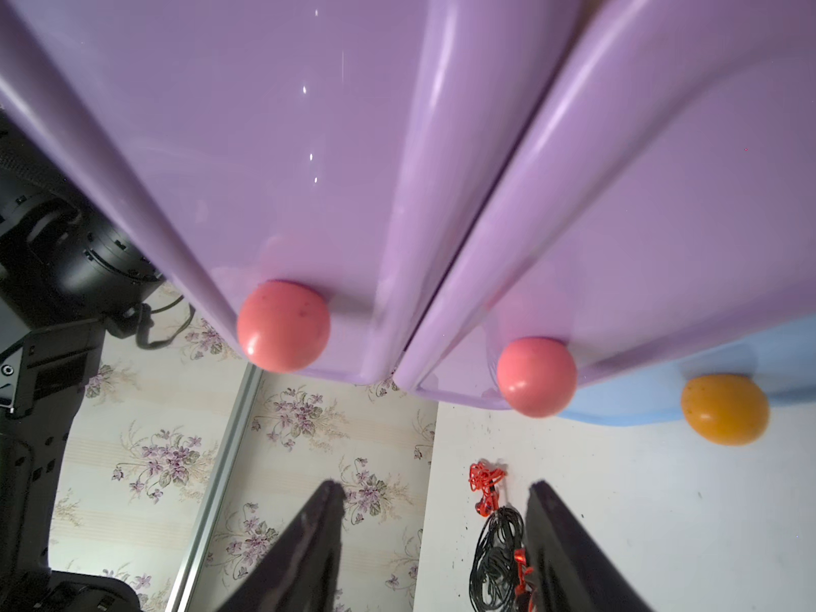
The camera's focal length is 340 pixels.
Operator: how much do we shift the wrist sideways to center the fingers on the round pink knob at [282, 322]
Robot: left by 1.4 in
Operator: Would the gripper have to move left or right to meet the purple drawer at [292, 141]?
Robot: left
Operator: For the purple drawer at [292, 141], give the up-or-down offset from the gripper's boresight in the wrist image.
Robot: up by 3.4 in
Operator: gripper cam: up or down to line up with the round pink knob at [282, 322]?
Robot: up
Operator: How far in the gripper's pointing direction does the round pink knob at [282, 322] lie beyond the fingertips?
Robot: 0.5 in
